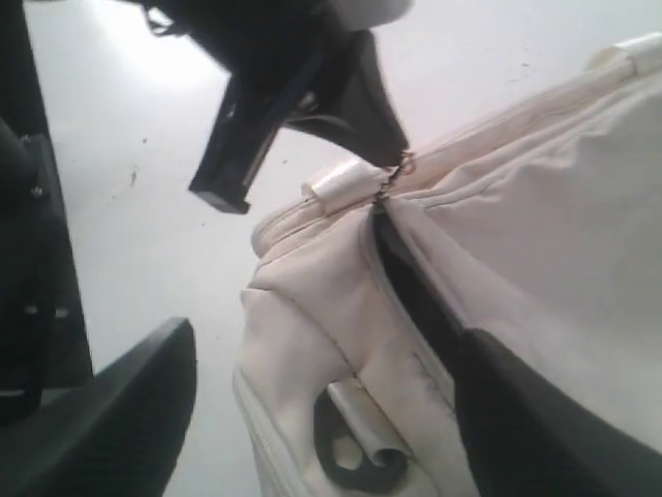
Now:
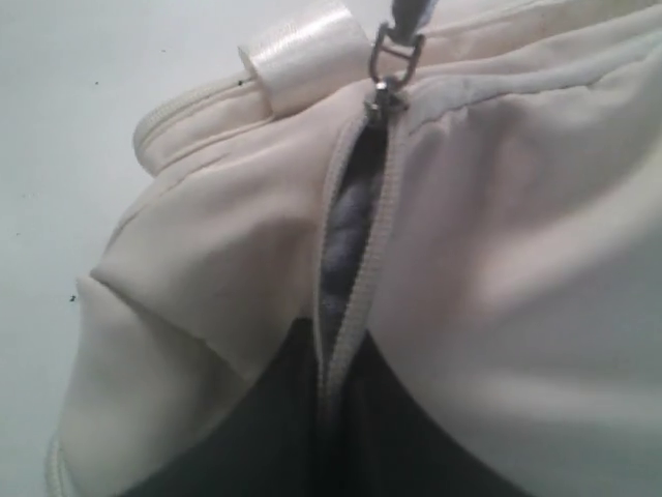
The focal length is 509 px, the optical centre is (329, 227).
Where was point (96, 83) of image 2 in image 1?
[196, 230]
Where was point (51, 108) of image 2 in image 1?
[168, 248]
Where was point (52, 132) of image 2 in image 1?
[169, 263]
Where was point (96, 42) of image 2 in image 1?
[195, 206]
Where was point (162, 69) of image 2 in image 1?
[237, 218]
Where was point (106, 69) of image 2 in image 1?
[201, 222]
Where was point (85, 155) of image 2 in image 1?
[190, 275]
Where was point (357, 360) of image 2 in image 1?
on the gripper
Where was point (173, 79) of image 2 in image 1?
[244, 223]
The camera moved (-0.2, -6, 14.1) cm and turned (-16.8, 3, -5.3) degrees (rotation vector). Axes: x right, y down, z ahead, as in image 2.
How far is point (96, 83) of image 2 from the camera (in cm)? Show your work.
In image 1: (196, 230)
Lens distortion: small
Without the rotation = (196, 230) rotated by (16.8, -3, 5.3) degrees = (167, 61)
Shift in x = 167 - 96 = 71 px
Pixels from centre = 167 - 329 = -162 px
Depth = (focal length * move right - pixels from centre * move ahead) / shift = (509 * (-0.2) - (-162) * 14.1) / 71 = (-101.8 - (-2284.2)) / 71 = 2182.4 / 71 = 30.7 cm
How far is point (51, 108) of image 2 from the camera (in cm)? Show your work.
In image 1: (168, 248)
Lens distortion: small
Without the rotation = (168, 248) rotated by (16.8, -3, 5.3) degrees = (137, 78)
Shift in x = 137 - 51 = 86 px
Pixels from centre = 137 - 329 = -192 px
Depth = (focal length * move right - pixels from centre * move ahead) / shift = (509 * (-0.2) - (-192) * 14.1) / 86 = (-101.8 - (-2707.2)) / 86 = 2605.4 / 86 = 30.3 cm
